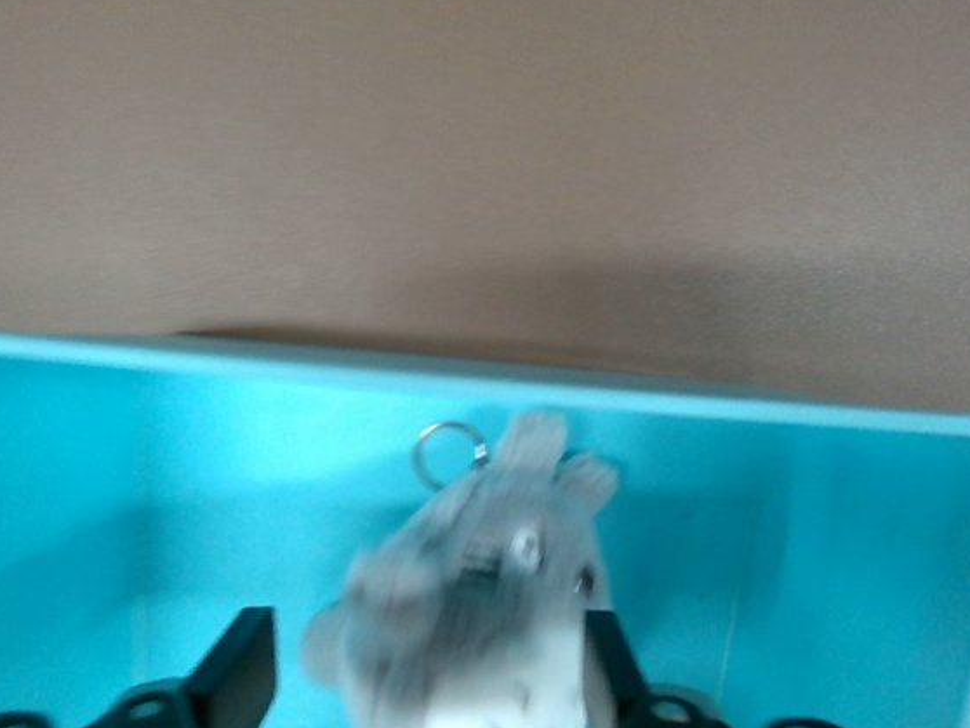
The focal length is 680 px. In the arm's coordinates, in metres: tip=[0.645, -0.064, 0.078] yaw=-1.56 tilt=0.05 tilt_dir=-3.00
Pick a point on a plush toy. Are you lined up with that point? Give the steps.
Plush toy: at (482, 661)
Going straight down, the gripper lands at: (427, 659)
Error right in the image ≈ 0.013 m
Error up in the image ≈ 0.003 m
Image right, in the arm's axes = (cos(yaw), sin(yaw)) = (cos(-1.56), sin(-1.56)) = (0.011, -1.000)
Image up, in the arm's axes = (-sin(yaw), cos(yaw)) = (1.000, 0.011)
Move = error right * image right + error up * image up = 0.013 * (0.011, -1.000) + 0.003 * (1.000, 0.011) = (0.003, -0.013) m
Target = tip + move = (0.645, -0.064) + (0.003, -0.013) = (0.648, -0.077) m
Length of the move = sqrt(0.003^2 + (-0.013)^2) = 0.013 m
Lined up (within 0.02 m)? 0.013 < 0.02, so yes
